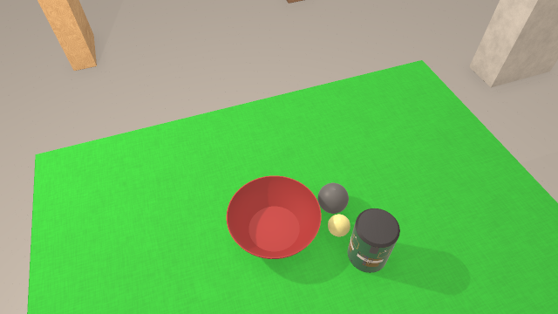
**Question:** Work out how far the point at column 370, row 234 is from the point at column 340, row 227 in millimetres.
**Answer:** 96

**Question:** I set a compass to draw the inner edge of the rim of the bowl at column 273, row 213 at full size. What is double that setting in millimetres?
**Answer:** 172

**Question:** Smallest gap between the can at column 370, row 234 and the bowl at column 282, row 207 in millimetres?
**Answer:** 58

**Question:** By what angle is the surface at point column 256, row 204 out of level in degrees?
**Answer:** 48

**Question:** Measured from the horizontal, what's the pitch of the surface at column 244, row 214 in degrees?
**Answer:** 50

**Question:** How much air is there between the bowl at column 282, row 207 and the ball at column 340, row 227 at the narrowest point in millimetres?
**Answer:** 28

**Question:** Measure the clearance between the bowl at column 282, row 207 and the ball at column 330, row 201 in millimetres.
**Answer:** 19

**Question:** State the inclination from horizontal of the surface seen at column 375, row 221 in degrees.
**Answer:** 0

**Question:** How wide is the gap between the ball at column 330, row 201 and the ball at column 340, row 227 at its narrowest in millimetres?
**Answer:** 6

